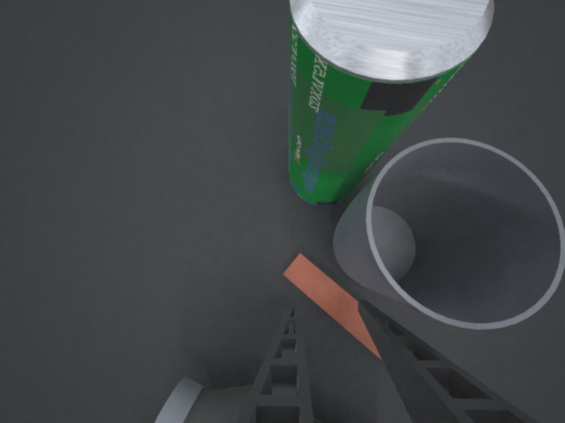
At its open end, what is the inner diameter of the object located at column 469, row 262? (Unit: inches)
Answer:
approximately 2.6 inches
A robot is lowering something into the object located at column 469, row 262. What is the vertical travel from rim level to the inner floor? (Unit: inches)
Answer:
approximately 3.5 inches
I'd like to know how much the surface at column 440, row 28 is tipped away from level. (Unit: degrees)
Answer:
approximately 0°
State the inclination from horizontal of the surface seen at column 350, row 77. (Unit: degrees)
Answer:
approximately 88°
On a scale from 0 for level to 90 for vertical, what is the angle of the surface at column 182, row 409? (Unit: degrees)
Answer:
approximately 39°
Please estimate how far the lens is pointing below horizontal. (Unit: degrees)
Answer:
approximately 77°
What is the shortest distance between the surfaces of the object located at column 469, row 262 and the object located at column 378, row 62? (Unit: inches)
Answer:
approximately 0.2 inches
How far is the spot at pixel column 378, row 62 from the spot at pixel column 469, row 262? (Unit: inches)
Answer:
approximately 4.7 inches
